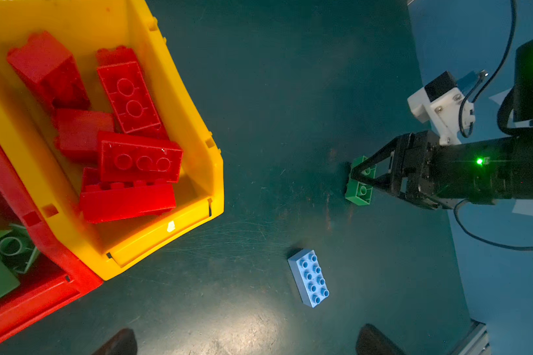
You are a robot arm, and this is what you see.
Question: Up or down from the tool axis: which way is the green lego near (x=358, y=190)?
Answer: down

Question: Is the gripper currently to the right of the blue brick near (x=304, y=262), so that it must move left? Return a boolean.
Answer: false

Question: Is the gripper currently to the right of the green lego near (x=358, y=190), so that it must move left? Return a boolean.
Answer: false

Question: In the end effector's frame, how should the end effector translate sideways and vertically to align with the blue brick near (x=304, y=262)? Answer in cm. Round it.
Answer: right: 8cm, down: 10cm

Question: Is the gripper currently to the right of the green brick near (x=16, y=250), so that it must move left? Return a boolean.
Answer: true

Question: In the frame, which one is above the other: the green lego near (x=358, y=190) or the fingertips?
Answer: the green lego near (x=358, y=190)

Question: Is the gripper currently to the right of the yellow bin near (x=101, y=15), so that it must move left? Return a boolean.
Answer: true

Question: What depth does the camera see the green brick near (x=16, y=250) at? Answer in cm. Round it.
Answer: 17cm

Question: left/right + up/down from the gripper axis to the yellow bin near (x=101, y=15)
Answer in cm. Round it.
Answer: left: 10cm, up: 13cm

